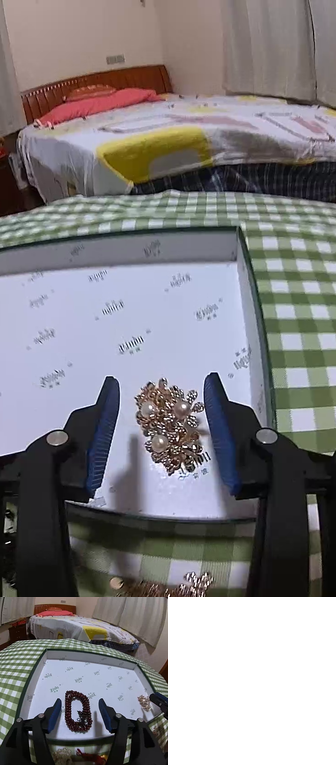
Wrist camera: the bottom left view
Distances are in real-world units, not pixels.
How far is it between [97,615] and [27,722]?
2202mm

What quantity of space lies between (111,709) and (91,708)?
0.196 ft

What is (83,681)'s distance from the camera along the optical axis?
18.4 centimetres

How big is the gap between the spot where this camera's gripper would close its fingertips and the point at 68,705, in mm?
22

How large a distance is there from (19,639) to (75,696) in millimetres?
2070

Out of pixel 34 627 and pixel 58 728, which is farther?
pixel 34 627

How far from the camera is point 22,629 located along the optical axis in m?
1.115

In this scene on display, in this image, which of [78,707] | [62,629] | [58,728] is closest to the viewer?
[58,728]

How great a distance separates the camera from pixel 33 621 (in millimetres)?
970

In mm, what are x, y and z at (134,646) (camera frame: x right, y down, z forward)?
(887, -600, 1096)

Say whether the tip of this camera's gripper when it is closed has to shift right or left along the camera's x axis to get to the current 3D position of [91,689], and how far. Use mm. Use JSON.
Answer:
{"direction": "right", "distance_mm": 23}

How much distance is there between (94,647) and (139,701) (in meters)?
0.324

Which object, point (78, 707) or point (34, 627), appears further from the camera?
point (34, 627)

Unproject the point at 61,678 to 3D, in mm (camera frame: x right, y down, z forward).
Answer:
(-52, -6, 177)

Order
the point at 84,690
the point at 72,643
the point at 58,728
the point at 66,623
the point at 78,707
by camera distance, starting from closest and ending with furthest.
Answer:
the point at 58,728
the point at 78,707
the point at 84,690
the point at 72,643
the point at 66,623

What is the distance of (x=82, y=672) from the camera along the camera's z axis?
0.205 m

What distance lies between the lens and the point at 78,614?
1.903 meters

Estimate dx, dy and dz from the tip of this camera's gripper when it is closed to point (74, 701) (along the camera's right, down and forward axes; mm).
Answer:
(-12, 4, 16)

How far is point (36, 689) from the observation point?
0.469 ft

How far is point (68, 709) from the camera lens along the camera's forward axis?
4.91 inches

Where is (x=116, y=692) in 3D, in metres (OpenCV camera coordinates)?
(0.079, 0.028, 0.182)

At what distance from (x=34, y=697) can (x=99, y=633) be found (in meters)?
0.506

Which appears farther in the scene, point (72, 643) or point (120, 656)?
point (120, 656)

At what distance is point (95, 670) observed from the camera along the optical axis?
0.725ft

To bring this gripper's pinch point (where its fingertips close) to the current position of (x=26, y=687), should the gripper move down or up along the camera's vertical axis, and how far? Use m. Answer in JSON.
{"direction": "up", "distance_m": 0.022}

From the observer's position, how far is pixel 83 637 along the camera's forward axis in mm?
401

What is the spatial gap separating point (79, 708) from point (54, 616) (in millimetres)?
1935
